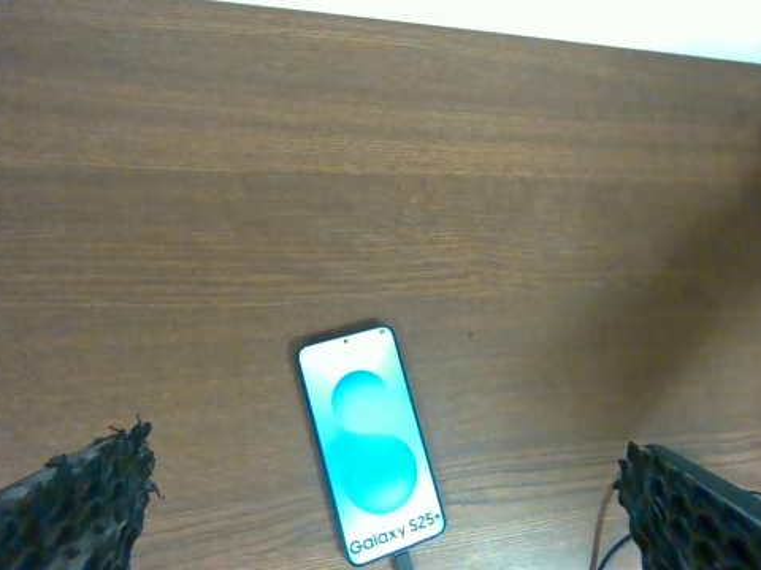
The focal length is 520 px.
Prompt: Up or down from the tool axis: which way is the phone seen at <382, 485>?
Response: down

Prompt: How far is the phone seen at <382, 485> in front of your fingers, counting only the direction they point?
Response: 8 in

